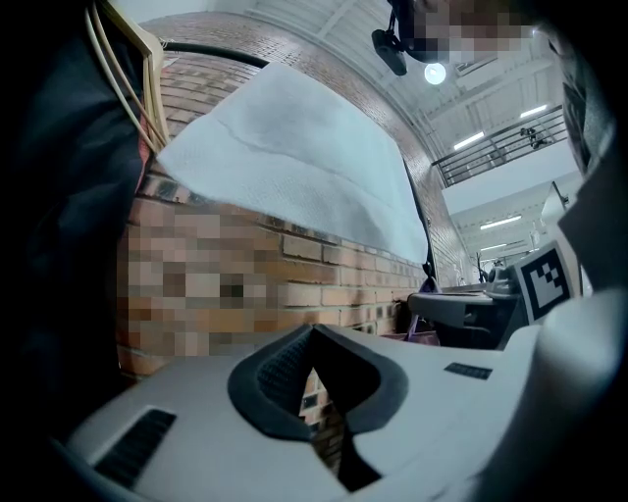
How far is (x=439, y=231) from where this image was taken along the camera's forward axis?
1.383 m

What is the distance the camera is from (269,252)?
328mm

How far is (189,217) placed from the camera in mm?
247

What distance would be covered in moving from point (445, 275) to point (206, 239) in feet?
6.436

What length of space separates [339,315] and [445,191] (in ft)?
12.654

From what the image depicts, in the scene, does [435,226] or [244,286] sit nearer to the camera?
[244,286]

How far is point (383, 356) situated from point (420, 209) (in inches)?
16.76

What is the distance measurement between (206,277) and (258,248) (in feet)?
0.404

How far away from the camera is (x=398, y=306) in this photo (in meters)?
0.584

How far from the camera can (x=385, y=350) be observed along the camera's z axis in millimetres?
63

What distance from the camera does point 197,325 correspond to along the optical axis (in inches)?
8.54

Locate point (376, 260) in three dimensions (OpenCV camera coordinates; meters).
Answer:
(0.244, 0.055, 0.547)

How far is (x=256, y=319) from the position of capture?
0.920 feet

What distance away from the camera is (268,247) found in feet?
1.078

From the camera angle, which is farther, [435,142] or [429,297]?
[435,142]

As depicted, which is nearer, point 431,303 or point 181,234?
point 431,303

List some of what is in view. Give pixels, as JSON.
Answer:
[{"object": "cloth", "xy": [294, 168]}, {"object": "rail", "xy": [212, 50]}]

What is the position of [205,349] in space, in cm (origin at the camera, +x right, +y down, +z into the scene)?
(-20.7, 20.0, 21.2)
